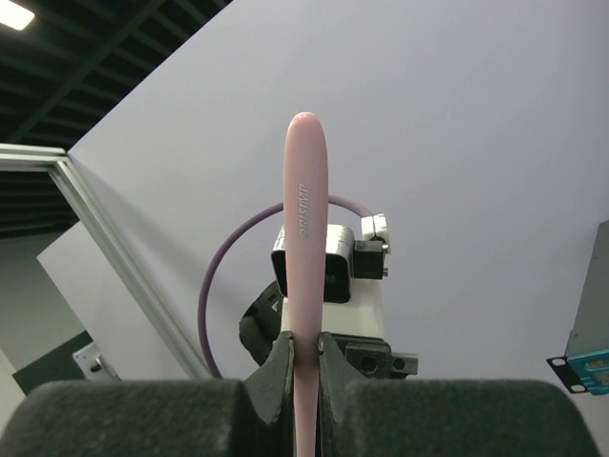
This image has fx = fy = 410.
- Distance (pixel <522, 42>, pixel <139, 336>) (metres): 0.936
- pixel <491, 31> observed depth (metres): 0.566
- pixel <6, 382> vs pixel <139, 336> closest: pixel <139, 336>
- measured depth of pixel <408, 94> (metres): 0.604
